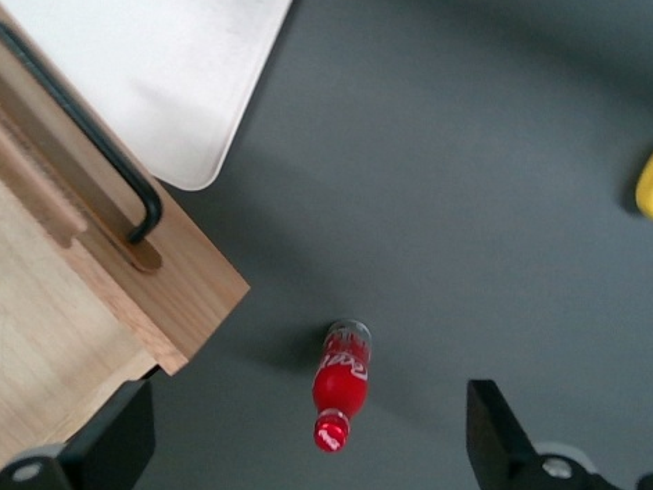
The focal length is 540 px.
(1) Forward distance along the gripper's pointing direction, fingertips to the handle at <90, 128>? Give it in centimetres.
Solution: Approx. 17 centimetres
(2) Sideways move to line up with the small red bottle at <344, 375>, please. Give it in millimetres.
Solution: 14 millimetres to the right
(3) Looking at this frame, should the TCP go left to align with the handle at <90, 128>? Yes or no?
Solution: Yes
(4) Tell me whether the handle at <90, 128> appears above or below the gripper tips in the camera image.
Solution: Above
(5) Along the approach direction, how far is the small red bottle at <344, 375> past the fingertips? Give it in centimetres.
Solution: Approx. 33 centimetres
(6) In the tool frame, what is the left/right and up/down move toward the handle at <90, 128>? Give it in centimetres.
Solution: 14 centimetres to the left, 8 centimetres up
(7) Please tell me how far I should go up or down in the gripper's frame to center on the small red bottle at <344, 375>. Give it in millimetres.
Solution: 146 millimetres down
